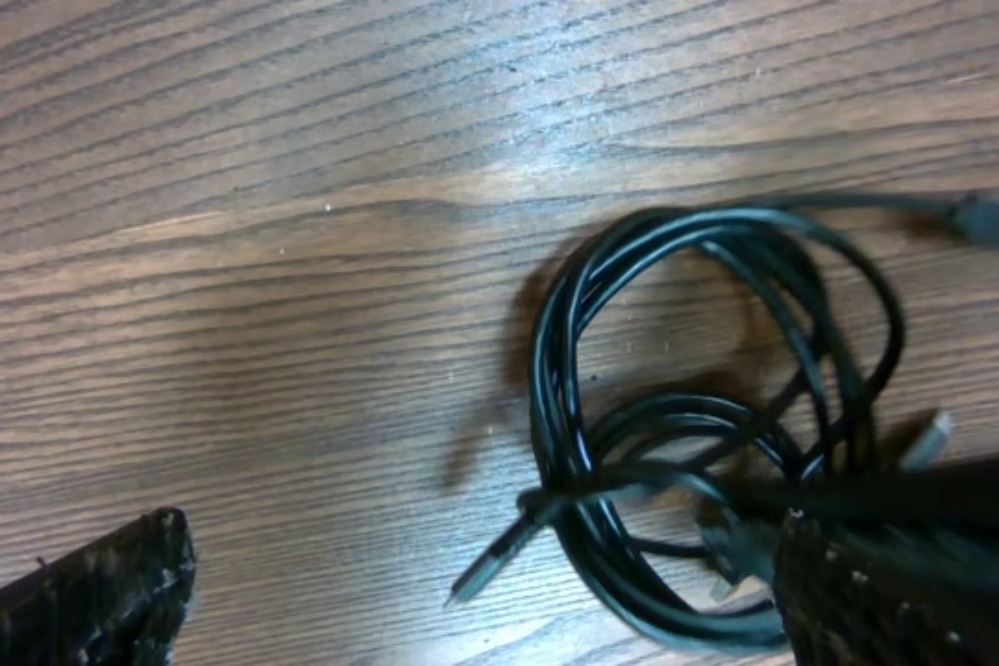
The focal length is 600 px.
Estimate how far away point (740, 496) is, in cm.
15.3
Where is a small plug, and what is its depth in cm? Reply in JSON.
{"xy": [986, 221], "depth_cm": 20.0}
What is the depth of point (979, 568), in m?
0.108
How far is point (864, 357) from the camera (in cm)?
20.8
